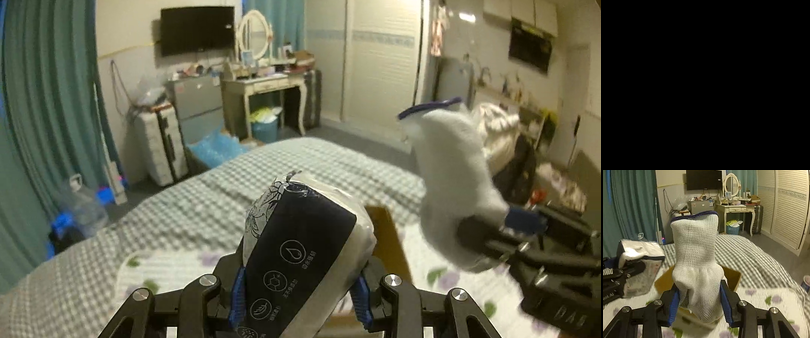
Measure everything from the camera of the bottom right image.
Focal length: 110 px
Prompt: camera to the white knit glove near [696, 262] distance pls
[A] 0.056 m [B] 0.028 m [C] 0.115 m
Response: C

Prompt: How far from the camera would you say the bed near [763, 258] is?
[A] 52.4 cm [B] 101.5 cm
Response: A

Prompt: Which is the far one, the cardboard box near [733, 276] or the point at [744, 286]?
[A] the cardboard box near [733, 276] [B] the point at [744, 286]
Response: B

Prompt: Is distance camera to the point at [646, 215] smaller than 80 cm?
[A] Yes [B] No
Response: B

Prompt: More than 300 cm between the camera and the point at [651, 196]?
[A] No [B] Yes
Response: A

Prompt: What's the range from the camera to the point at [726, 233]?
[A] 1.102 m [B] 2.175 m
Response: B

